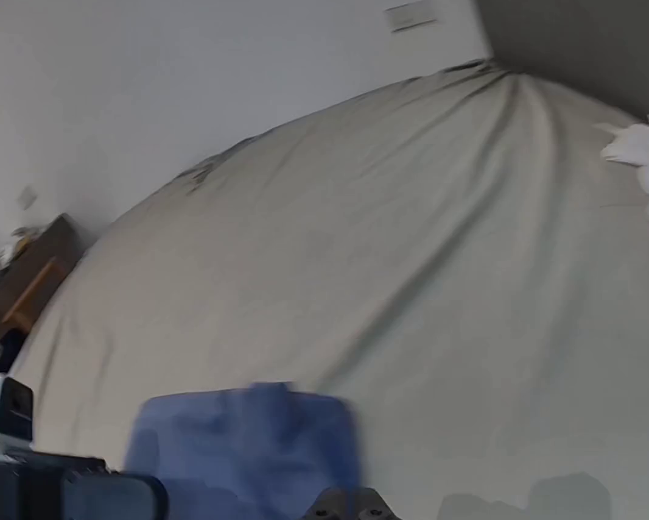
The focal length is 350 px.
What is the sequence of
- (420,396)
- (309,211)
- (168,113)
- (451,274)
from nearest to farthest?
(420,396), (451,274), (309,211), (168,113)

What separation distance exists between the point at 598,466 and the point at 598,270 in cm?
17.9

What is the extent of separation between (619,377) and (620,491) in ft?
0.273

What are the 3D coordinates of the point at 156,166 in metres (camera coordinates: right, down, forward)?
(-0.807, -0.483, 1.546)

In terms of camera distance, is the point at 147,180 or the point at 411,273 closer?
the point at 411,273

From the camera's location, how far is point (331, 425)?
22.9 centimetres

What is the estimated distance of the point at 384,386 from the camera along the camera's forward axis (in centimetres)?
25.6

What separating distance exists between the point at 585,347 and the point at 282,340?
0.927 feet

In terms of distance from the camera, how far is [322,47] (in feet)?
3.987

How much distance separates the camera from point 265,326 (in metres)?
0.383

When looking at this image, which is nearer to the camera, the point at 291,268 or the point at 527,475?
the point at 527,475

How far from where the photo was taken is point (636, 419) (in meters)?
0.144

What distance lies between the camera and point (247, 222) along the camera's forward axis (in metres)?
0.654

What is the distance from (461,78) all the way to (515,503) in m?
1.164

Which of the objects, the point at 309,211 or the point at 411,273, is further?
the point at 309,211

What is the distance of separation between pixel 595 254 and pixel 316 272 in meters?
0.308

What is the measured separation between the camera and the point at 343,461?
0.209 m

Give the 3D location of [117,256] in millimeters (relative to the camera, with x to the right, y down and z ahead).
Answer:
(-685, -42, 1032)

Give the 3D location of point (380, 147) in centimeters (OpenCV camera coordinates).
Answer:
(10.8, -23.3, 68.7)

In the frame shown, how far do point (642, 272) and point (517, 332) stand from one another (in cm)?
14.3

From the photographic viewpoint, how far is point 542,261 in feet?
0.927

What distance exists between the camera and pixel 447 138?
0.603 meters

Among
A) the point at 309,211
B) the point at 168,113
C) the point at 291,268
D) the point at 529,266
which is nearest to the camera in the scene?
the point at 529,266
